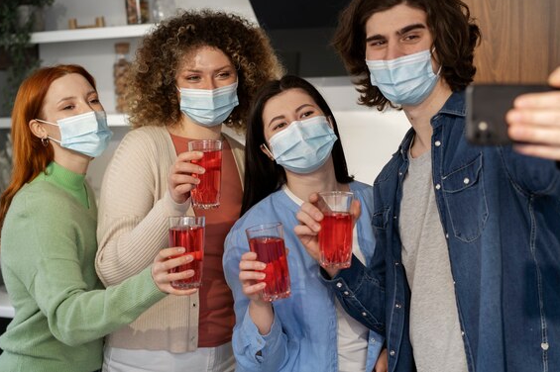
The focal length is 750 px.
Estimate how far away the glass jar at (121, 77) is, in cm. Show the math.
Edge pixels: (123, 42), (119, 113)
Actual size ≈ 34.1 cm
Size in pixels = √((123 - 119)² + (113 - 42)²) = 71 px
Distance from the camera = focal length × actual size / size in pixels = 750 × 34.1 / 71 = 360.2 cm
